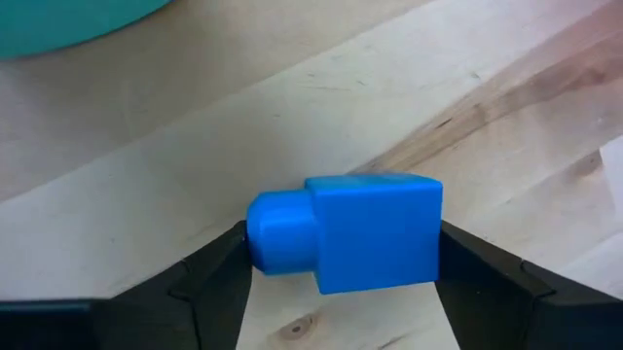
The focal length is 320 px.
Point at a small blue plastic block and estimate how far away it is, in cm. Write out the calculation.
Pixel: (370, 231)
Edges: (248, 240), (440, 228)
Size in pixels = √((440 − 248)² + (240 − 228)²) = 192 px
Real size ≈ 5.7 cm
Depth = focal length × real size / size in pixels = 320 × 5.7 / 192 = 9.5 cm
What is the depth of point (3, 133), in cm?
9.9
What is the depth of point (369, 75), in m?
0.118
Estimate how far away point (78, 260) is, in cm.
10.8
